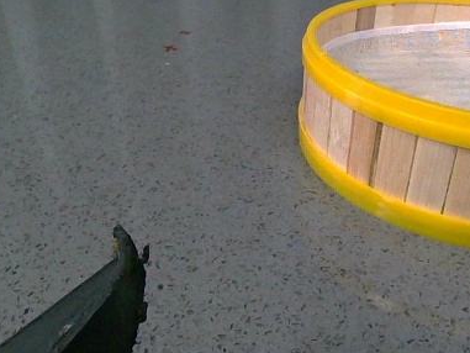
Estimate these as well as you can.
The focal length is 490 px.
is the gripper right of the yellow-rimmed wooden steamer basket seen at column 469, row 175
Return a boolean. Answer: False
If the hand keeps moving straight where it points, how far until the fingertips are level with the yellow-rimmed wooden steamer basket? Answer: 0.102 meters
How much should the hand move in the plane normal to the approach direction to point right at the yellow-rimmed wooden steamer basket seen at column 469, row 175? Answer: 0.063 meters right, then 0.043 meters down
